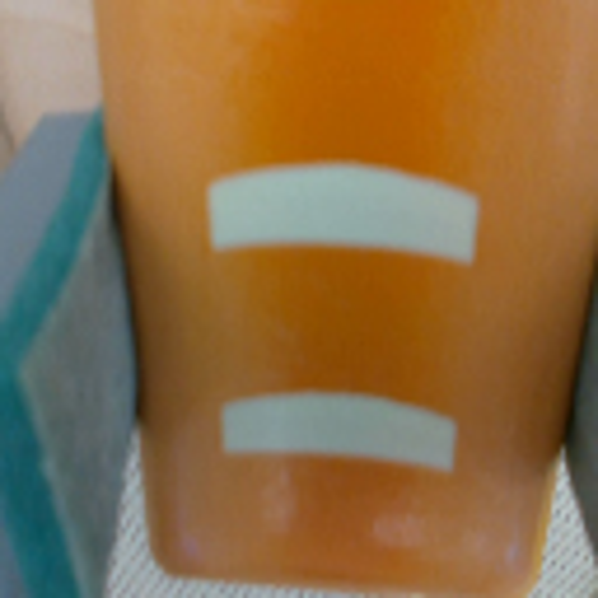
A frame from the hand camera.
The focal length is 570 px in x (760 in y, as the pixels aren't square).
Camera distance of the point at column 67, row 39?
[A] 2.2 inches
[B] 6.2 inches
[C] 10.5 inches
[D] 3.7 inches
D
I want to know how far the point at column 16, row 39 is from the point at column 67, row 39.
0.3 inches
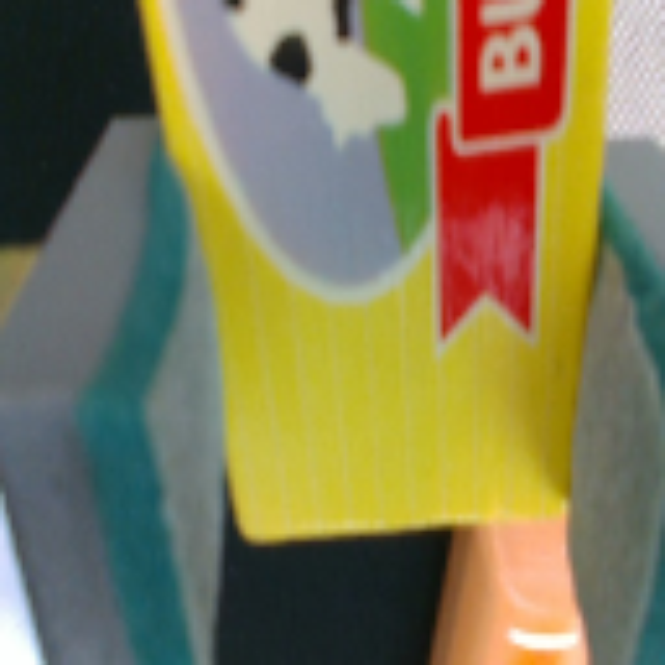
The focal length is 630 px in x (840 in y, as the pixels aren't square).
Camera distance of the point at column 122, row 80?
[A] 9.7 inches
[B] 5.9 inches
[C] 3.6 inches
B
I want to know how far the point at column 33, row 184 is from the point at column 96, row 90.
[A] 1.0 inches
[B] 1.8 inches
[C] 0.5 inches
A
